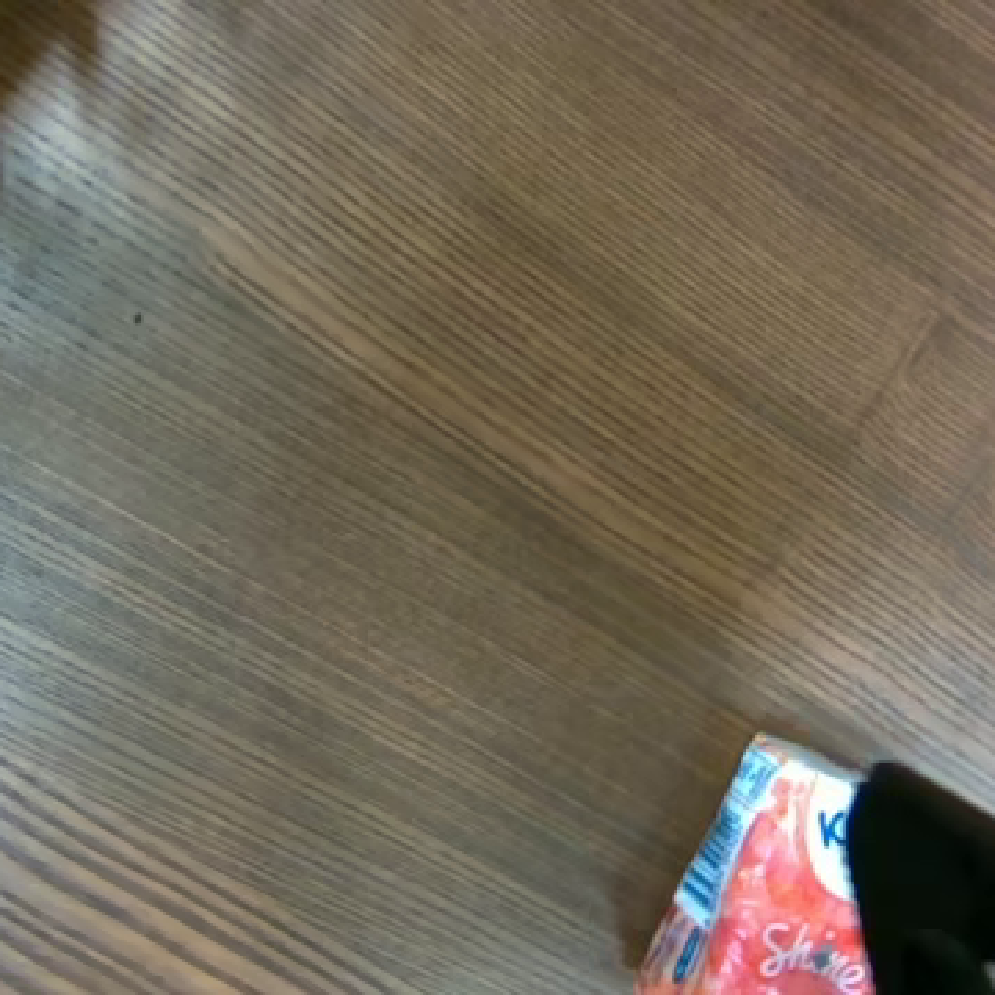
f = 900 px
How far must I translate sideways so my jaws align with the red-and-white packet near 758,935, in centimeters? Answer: Just about 8.0cm to the right.
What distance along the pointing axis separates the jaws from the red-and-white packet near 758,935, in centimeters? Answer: About 7.0cm, forward only.
